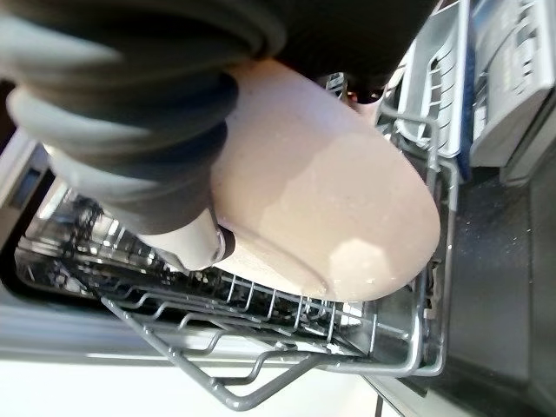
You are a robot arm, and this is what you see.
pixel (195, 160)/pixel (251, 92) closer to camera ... Pixel (195, 160)
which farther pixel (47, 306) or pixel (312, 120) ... Pixel (47, 306)
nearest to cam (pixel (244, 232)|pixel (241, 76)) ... Pixel (241, 76)
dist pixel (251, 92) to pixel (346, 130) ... 33 mm
